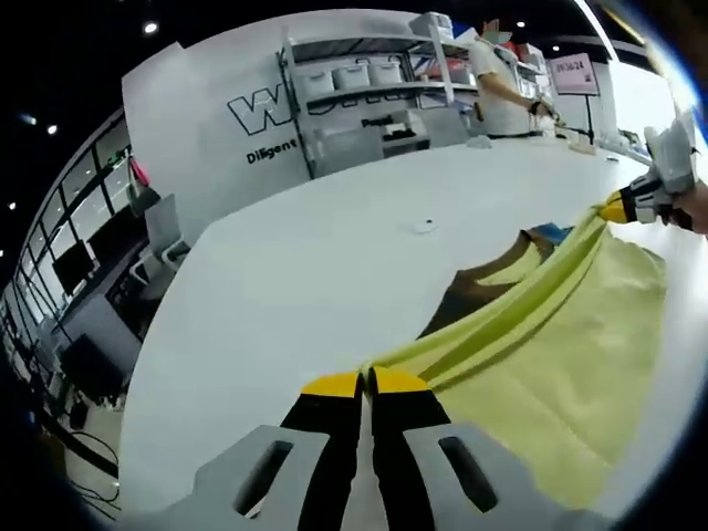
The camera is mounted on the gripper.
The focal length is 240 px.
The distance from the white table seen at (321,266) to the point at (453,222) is 19 cm.
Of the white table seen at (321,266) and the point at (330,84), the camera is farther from the point at (330,84).
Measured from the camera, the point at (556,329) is 12 cm away.
